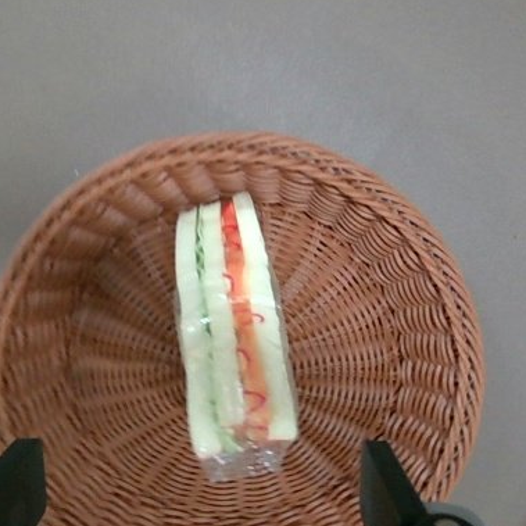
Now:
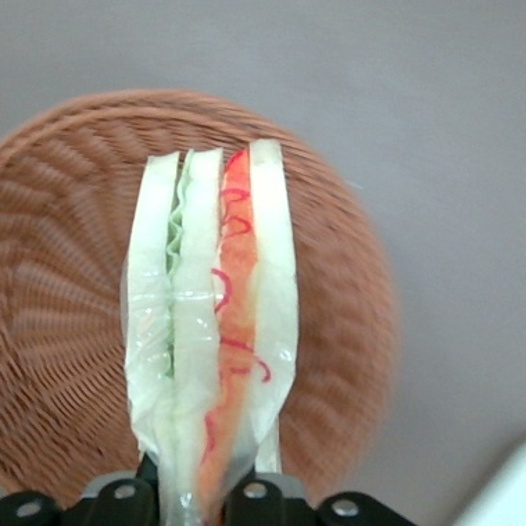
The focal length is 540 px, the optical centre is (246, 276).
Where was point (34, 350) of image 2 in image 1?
[94, 400]
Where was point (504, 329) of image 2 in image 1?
out of view
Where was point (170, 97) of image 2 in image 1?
[250, 141]
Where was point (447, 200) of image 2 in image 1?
[513, 234]
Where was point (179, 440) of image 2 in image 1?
moved
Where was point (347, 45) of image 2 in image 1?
[413, 81]
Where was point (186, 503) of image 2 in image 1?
moved
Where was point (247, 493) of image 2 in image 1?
on the gripper
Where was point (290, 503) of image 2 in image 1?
on the gripper
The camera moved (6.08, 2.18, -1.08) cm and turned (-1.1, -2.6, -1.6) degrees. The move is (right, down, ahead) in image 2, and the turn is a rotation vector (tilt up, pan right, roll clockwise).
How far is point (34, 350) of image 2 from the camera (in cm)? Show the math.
Same point in image 1: (94, 400)
Lens distortion: small
Corrected for the turn = (94, 400) rotated by (1.1, 2.6, 1.6) degrees = (118, 384)
Shift in x = 118 - 34 = 84 px
Pixels from centre = 118 - 246 = -128 px
Depth = (focal length × move right - pixels from centre × move ahead) / shift = (540 × 6.08 - (-128) × (-1.08)) / 84 = (3283.2 - 138.24) / 84 = 3144.96 / 84 = 37.4 cm
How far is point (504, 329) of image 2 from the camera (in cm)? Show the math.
Same point in image 1: out of view, so can't triangulate
Depth ≈ 37.4 cm
